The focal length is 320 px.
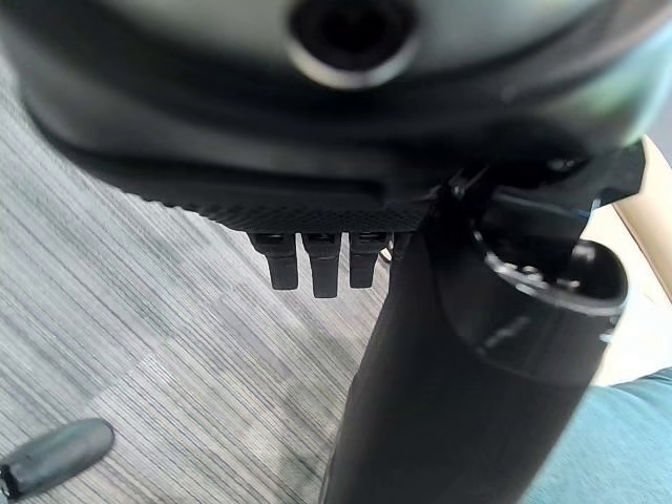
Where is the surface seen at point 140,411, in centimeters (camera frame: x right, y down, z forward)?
(-32.8, 22.9, 49.3)

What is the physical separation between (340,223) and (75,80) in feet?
0.189

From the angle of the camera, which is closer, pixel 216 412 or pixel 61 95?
pixel 61 95

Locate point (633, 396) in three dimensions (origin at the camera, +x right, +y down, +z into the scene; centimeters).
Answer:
(25.2, 11.8, 28.0)

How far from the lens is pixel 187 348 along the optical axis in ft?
1.786

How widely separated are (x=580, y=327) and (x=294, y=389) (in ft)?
2.025

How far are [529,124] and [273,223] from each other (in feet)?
0.206

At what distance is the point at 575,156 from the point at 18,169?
0.700 m

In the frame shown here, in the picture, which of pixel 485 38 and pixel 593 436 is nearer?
pixel 485 38

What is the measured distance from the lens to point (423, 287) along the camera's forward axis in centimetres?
9.2

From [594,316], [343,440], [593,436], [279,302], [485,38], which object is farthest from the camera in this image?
[279,302]

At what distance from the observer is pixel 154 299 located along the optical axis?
0.535m

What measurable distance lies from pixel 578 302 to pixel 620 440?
0.282m

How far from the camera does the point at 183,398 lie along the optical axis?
1.723ft

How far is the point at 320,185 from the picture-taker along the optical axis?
0.068 metres

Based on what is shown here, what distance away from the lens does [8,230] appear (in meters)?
0.457

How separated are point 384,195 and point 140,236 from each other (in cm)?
60.2

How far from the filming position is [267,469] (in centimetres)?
56.8

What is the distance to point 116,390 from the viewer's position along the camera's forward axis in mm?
484

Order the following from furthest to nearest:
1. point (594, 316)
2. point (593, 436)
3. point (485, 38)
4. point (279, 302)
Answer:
point (279, 302), point (593, 436), point (594, 316), point (485, 38)

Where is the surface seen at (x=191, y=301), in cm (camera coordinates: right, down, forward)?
(-28.3, 6.8, 56.3)

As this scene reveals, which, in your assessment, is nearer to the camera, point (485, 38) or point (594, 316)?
point (485, 38)

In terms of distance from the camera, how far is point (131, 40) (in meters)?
0.045
